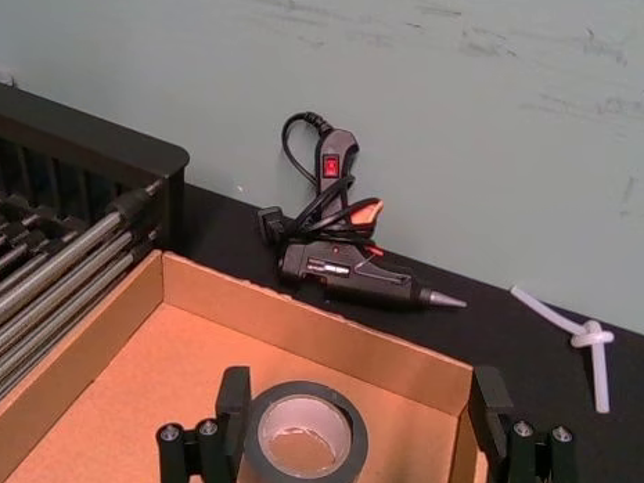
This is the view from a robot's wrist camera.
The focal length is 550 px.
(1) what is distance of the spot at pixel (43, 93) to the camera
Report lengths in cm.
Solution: about 44.9 cm
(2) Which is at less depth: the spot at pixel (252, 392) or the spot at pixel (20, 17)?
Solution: the spot at pixel (252, 392)
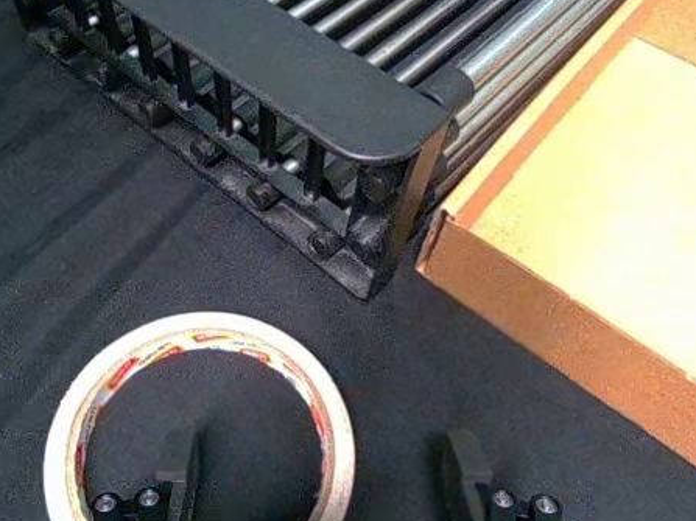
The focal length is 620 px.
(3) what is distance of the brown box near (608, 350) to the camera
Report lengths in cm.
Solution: about 19.7 cm
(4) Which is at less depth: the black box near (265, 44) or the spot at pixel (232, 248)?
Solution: the black box near (265, 44)
